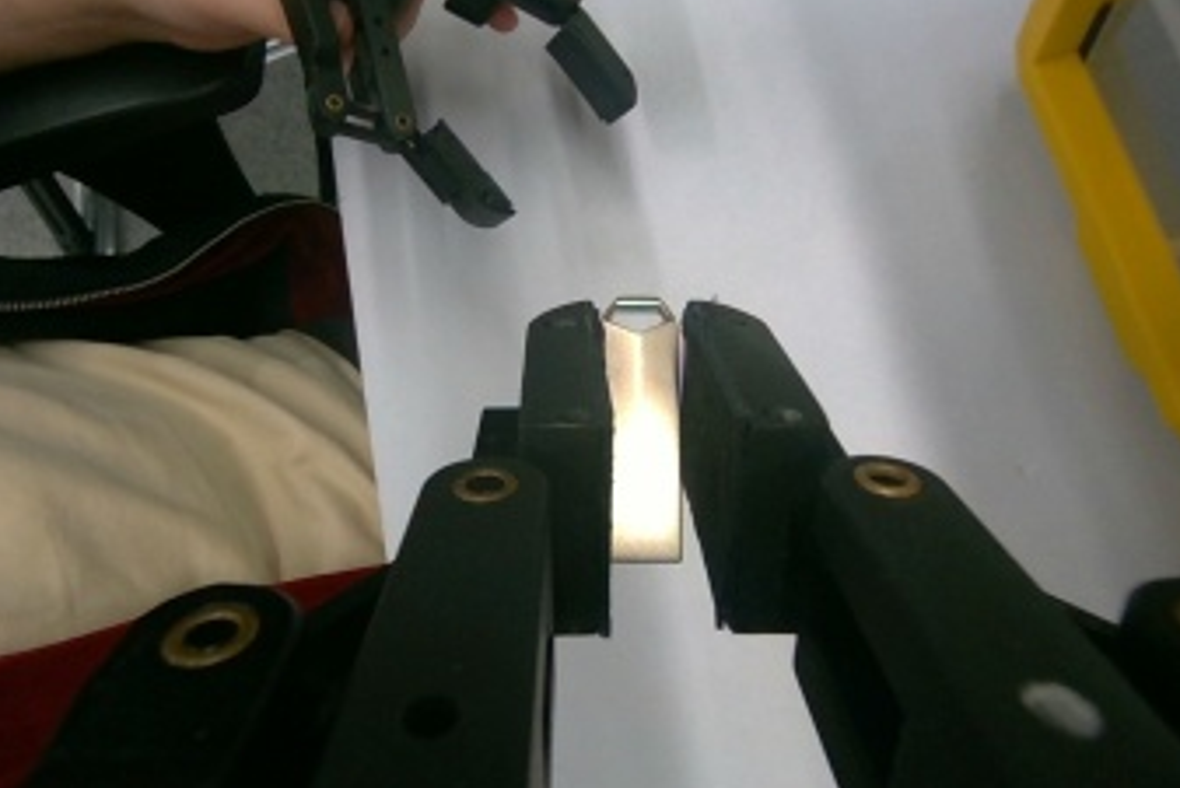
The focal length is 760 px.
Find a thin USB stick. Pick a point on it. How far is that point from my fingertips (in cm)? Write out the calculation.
Where the fingertips would meet: at (647, 429), depth ≈ 11.2 cm
Thin USB stick: at (646, 439), depth ≈ 9.6 cm
Forward = object depth - fingertip depth = 9.6 - 11.2 = -1.6 cm
Right of the fingertips ≈ -0.1 cm
Down from the fingertips ≈ 0.0 cm
Total distance = √(forward² + right² + down²) = √((-1.6)² + (-0.1)² + 0.0²) = 1.6 cm
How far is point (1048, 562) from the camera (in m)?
0.258
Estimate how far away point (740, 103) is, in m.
0.329
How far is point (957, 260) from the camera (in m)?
0.289
